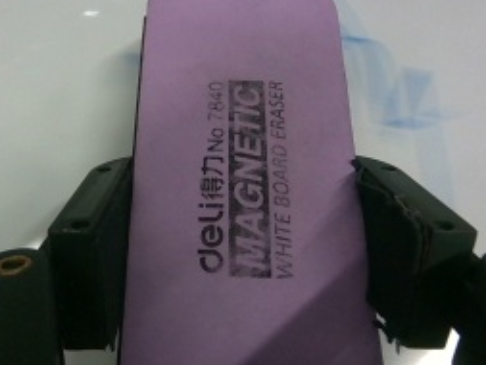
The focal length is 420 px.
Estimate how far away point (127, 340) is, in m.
0.07
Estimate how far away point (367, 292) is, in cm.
7.8
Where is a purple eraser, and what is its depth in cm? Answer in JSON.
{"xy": [248, 329], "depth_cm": 7.4}
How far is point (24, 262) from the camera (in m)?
0.07
